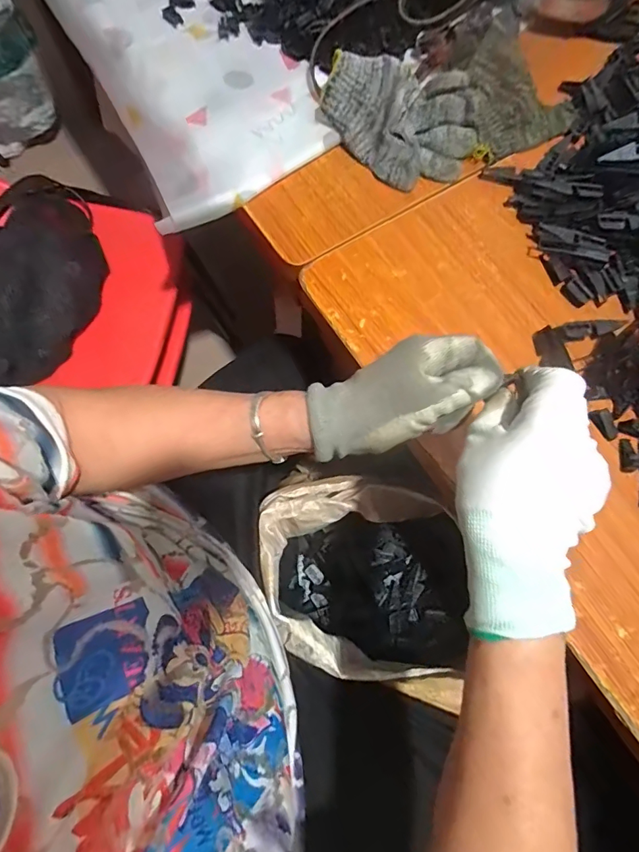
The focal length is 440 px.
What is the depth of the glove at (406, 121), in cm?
46.2
